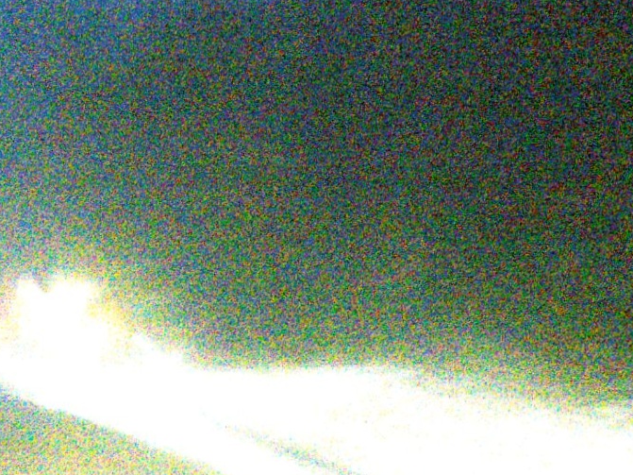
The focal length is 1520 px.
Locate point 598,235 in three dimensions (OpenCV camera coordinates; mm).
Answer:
(4203, -7, 23482)

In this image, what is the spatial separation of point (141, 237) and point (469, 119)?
24050 millimetres

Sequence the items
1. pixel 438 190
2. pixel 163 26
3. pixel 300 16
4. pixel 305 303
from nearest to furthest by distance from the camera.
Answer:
pixel 300 16
pixel 438 190
pixel 305 303
pixel 163 26

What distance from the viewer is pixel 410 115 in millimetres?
29593

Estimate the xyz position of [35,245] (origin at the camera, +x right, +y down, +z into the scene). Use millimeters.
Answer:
(-9467, 254, 50897)

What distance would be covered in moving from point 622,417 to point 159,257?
36.1 m

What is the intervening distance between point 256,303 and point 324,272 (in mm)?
1988

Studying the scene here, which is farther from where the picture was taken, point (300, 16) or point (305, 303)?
point (305, 303)

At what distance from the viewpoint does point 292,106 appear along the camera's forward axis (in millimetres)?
46551

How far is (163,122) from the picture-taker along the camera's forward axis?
49.7 meters

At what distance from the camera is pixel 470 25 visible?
980 inches

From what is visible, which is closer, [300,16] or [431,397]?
[431,397]

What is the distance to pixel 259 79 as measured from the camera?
4594 centimetres

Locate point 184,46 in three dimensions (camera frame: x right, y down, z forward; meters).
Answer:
(-4.22, -5.79, 48.86)

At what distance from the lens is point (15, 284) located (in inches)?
2222

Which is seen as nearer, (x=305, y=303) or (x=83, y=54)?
(x=305, y=303)

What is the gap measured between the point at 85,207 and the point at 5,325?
5.21 m

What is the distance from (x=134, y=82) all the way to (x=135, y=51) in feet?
3.19

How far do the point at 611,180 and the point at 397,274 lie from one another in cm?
936

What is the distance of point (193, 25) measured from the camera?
164ft

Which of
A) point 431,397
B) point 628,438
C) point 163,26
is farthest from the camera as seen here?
point 163,26

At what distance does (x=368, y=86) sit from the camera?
30833mm

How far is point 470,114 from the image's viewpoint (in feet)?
95.9
